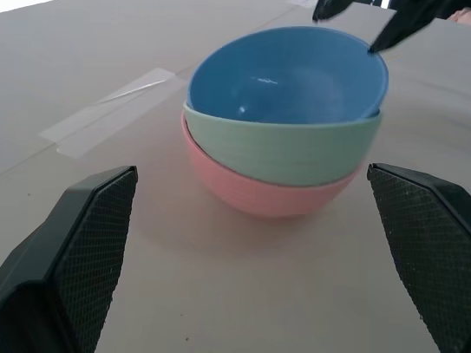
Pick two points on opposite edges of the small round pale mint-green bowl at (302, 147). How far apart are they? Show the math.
True size ≈ 10.2 cm
Edges: (197, 142), (367, 151)
Apparent size = √((367 − 197)² + (151 − 142)²) = 170 px
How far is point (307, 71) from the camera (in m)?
0.278
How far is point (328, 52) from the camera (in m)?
0.264
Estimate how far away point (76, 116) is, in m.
0.353
